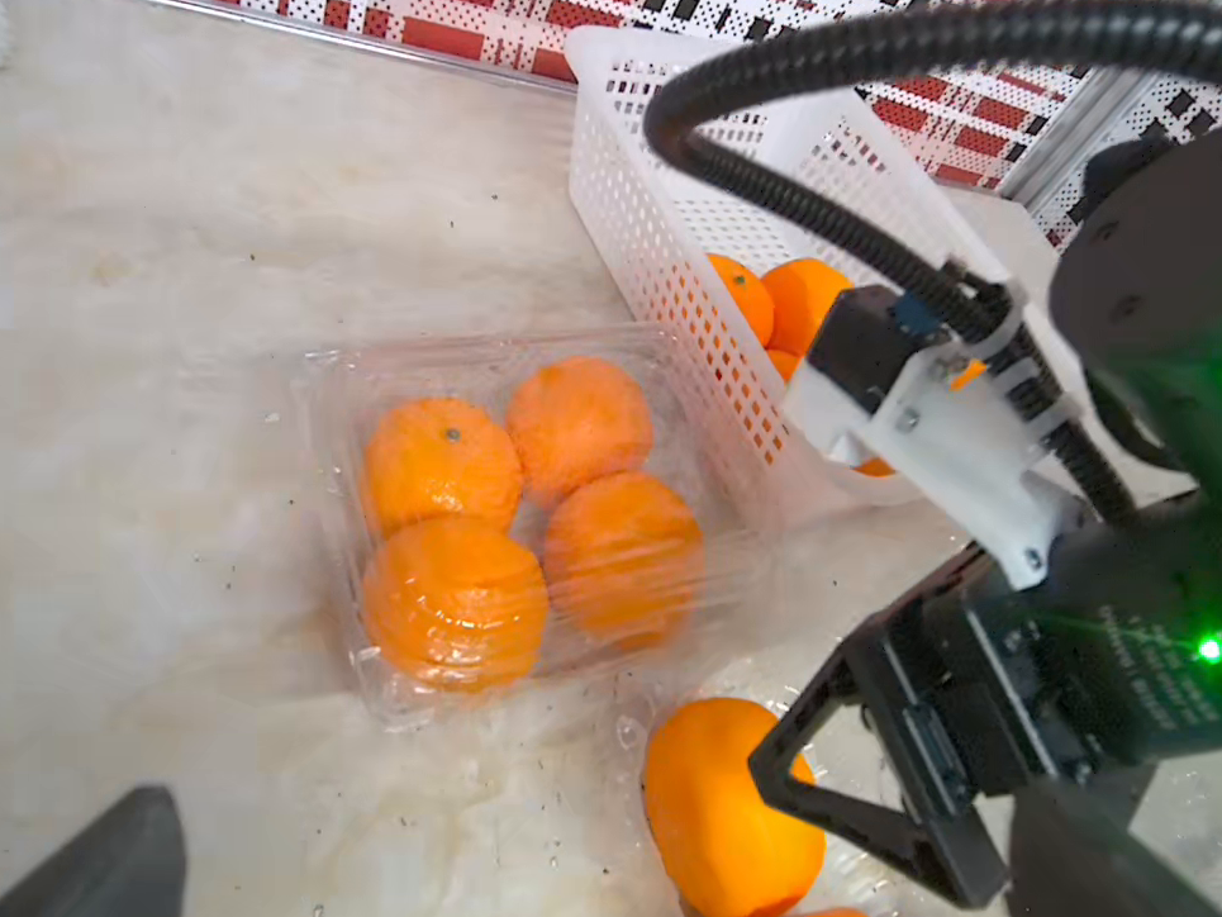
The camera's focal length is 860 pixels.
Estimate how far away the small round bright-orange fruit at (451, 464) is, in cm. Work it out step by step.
Actual span ≈ 6.6 cm
Endpoints: (364, 470), (518, 460)
Span in pixels = √((518 − 364)² + (470 − 460)²) = 154 px
Depth = focal length × actual span ÷ span in pixels = 860 × 6.6 ÷ 154 = 36.9 cm
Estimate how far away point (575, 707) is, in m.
0.380
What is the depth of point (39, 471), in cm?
35.2
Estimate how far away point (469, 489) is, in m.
0.361
